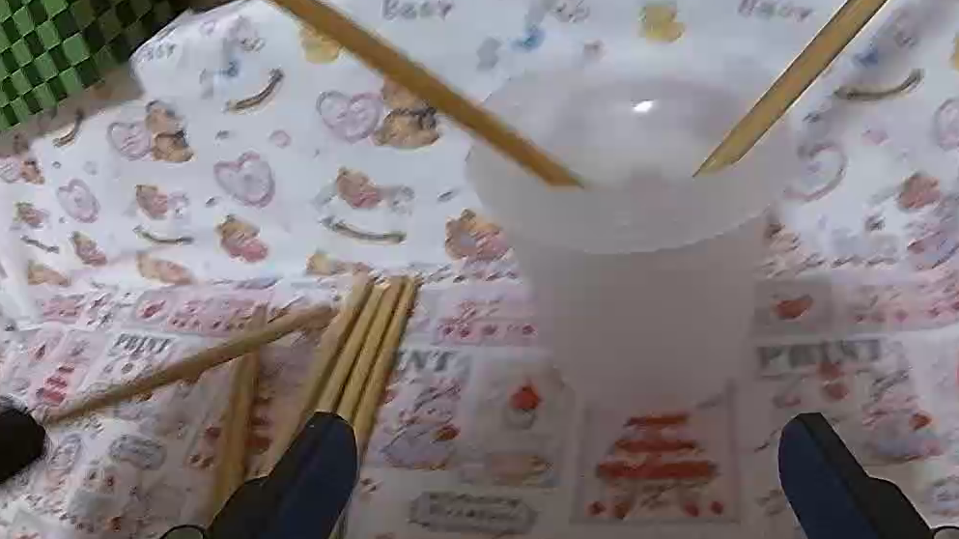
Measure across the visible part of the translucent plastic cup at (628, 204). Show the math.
Real span ≈ 12.8 cm
Endpoints: (618, 410), (636, 66)
Apparent span = √((636 − 618)² + (410 − 66)²) = 344 px
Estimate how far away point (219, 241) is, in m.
0.286
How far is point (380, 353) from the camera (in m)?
0.246
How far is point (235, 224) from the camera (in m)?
0.277
